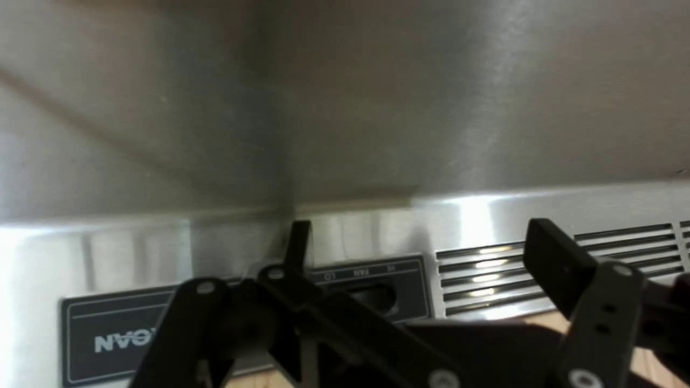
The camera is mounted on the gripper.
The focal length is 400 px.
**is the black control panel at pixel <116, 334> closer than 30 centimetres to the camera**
Yes

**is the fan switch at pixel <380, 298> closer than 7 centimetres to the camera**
No

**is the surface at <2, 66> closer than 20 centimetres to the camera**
Yes

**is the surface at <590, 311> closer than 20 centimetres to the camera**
Yes

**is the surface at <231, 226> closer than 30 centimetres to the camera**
Yes

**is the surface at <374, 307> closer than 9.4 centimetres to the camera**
No

